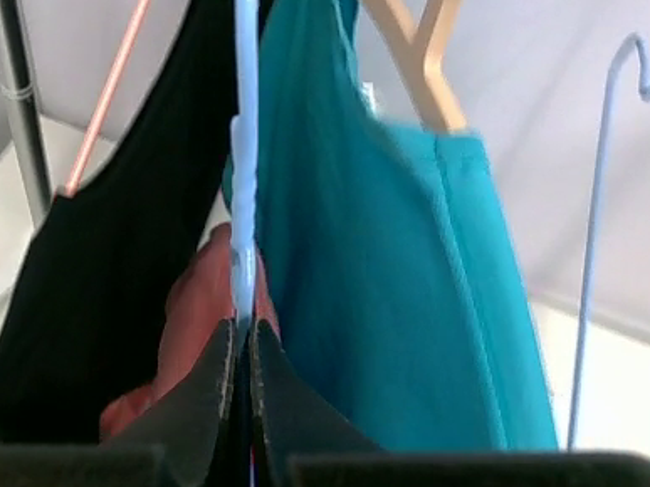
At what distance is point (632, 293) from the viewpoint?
751 mm

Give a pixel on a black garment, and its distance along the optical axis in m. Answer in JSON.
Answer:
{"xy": [128, 232], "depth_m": 0.340}

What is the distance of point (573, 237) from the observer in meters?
0.71

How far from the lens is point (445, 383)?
8.83 inches

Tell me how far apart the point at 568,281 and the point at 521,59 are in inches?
11.74

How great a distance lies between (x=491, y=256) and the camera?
0.21 meters

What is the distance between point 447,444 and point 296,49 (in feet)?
0.89

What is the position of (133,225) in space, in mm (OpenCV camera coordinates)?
(-103, -9, 346)

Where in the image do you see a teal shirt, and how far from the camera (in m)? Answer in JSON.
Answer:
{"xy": [397, 249], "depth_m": 0.258}

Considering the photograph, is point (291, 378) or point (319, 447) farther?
point (291, 378)

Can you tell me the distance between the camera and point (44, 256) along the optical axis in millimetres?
265

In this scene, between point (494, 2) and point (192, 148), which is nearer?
point (192, 148)

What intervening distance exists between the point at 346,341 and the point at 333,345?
2.2 centimetres

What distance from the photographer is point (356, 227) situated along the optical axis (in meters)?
0.30

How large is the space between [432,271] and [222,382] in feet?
0.46

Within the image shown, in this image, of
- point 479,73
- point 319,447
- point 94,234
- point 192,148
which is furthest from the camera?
point 479,73

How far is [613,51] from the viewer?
21.25 inches

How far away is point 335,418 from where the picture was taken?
3.55 inches

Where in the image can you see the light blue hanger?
(246, 98)

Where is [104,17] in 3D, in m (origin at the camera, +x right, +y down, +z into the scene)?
(-0.222, -0.228, 0.644)
